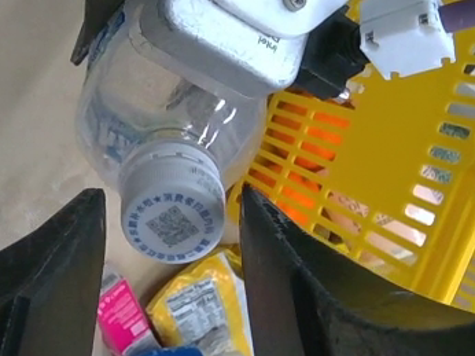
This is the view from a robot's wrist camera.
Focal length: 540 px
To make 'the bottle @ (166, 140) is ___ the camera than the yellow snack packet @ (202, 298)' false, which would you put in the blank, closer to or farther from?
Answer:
farther from
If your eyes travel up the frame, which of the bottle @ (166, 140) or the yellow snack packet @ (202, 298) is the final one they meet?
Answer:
the bottle
